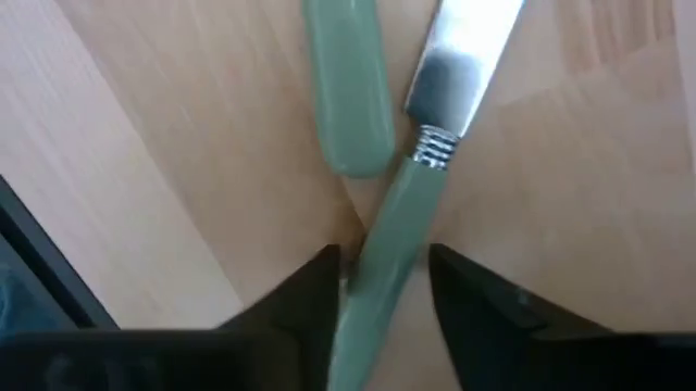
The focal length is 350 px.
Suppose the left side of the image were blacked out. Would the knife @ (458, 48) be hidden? No.
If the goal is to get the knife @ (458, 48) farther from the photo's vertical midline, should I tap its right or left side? Left.
